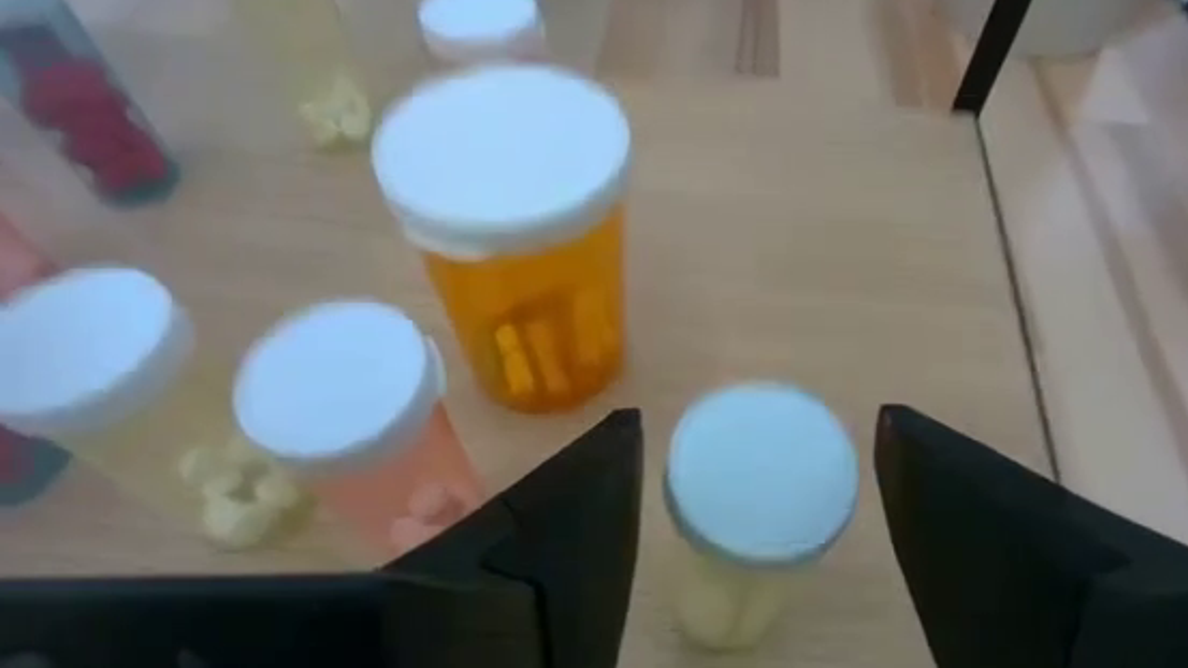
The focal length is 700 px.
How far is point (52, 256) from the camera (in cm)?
18.4
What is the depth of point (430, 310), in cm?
18.0
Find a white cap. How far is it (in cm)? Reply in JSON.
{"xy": [97, 340], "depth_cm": 10.0}
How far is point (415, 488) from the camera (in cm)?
11.3
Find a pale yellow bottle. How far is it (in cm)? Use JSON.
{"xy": [112, 389], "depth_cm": 9.7}
